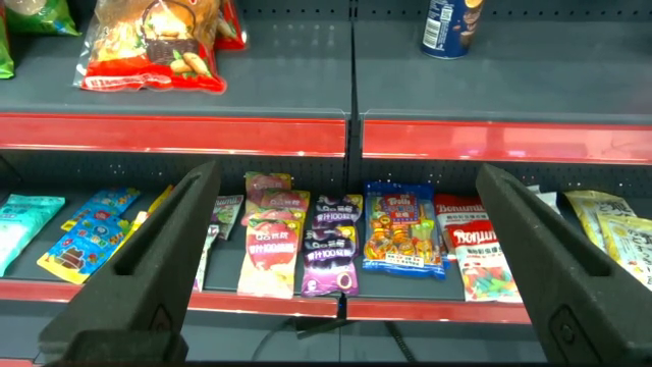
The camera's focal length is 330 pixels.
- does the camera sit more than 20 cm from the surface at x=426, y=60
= yep
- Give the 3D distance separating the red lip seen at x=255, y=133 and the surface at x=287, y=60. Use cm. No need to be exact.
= 15
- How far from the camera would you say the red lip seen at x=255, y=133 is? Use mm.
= 357
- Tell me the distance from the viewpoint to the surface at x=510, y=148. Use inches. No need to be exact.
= 14
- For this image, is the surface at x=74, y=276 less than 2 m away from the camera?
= yep
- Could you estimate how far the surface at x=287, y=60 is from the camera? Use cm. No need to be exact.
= 45
